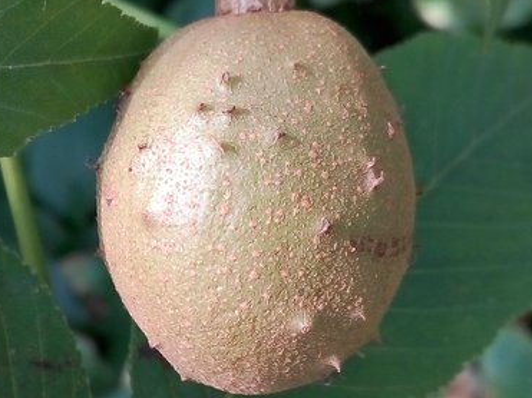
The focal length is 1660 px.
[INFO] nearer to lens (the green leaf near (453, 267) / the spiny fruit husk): The spiny fruit husk.
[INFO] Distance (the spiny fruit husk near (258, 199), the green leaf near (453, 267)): 7 centimetres.
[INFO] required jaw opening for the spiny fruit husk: 4 centimetres.
